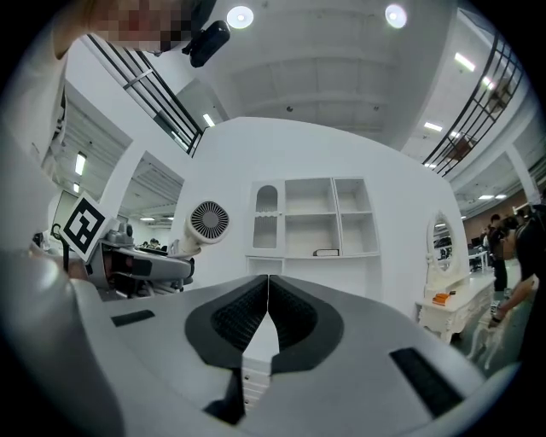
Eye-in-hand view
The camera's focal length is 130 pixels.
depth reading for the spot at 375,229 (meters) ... 0.78
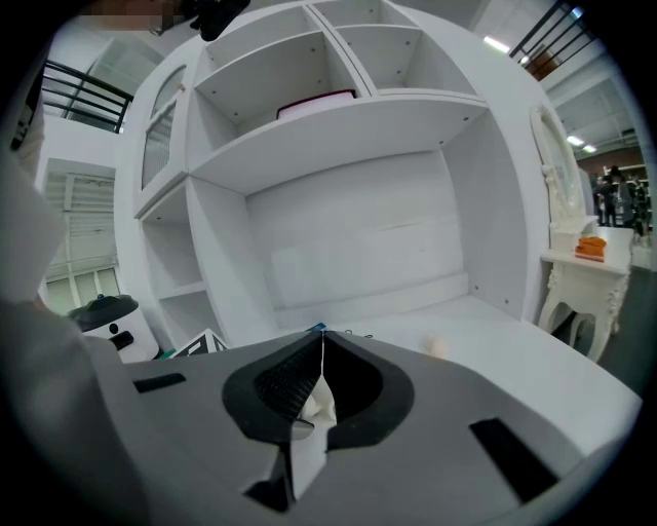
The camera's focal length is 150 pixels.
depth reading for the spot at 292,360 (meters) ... 0.07
